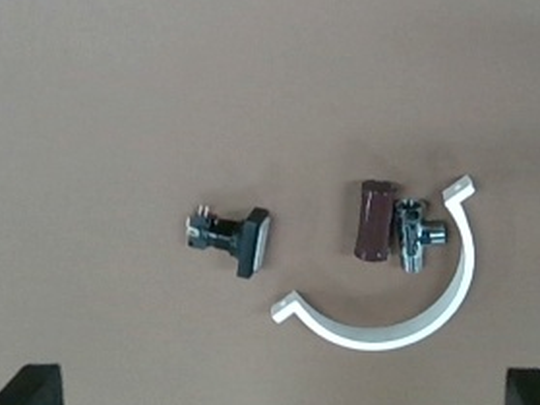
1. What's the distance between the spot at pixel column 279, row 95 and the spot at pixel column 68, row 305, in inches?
Just about 10.3 in.
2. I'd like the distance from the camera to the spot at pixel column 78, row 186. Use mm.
The spot at pixel column 78, row 186 sits about 634 mm away.
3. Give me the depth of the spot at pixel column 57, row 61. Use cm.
Close to 59.8 cm.
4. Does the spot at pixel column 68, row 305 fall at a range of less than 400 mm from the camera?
Nope
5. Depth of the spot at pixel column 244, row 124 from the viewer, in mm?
About 604 mm.
